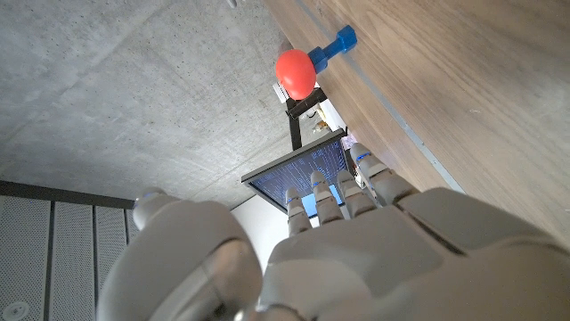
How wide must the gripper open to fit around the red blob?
~50 millimeters

